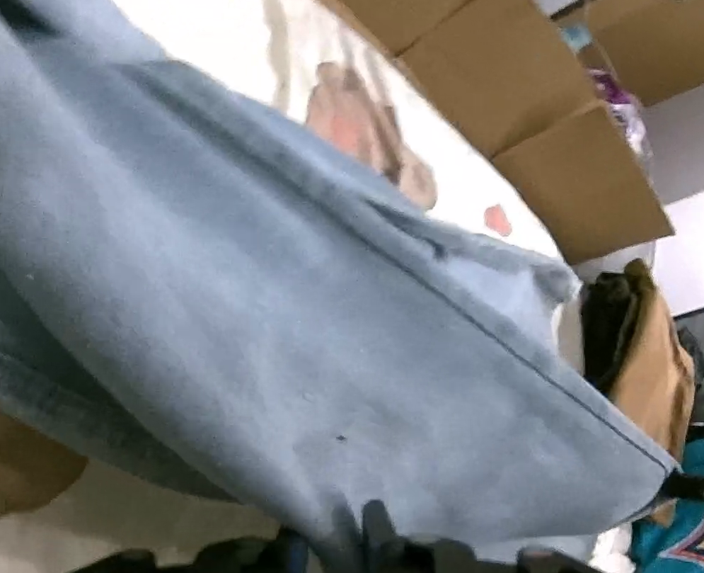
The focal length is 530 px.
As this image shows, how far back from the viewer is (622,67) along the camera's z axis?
2.575 ft

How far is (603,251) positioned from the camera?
728 mm

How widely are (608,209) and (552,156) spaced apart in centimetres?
11.0

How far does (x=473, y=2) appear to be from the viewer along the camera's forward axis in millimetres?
596

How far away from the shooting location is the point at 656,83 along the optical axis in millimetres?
783

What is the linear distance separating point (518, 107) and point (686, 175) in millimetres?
299

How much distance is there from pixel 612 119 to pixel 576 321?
291 mm

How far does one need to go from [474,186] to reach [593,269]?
0.262m

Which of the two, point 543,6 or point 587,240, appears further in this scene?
point 587,240

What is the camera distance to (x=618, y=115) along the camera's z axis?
0.647 meters

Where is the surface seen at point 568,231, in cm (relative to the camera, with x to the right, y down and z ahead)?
(31.8, -9.2, 73.6)

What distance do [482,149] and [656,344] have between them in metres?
0.358

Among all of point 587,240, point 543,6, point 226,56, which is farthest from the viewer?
point 587,240

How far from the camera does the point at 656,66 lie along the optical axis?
75.7 centimetres

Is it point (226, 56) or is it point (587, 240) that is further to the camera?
point (587, 240)

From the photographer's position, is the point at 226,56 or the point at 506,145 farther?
the point at 506,145

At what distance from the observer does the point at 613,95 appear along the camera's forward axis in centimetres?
64.3

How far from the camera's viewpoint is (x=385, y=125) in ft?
1.868

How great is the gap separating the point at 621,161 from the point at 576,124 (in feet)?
0.255

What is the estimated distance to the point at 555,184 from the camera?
698 millimetres

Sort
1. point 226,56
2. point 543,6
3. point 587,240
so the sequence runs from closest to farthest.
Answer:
point 226,56
point 543,6
point 587,240

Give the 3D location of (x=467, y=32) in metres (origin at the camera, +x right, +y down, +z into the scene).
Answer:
(0.149, -0.339, 0.625)

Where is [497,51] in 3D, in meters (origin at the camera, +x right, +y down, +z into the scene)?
(0.187, -0.316, 0.627)
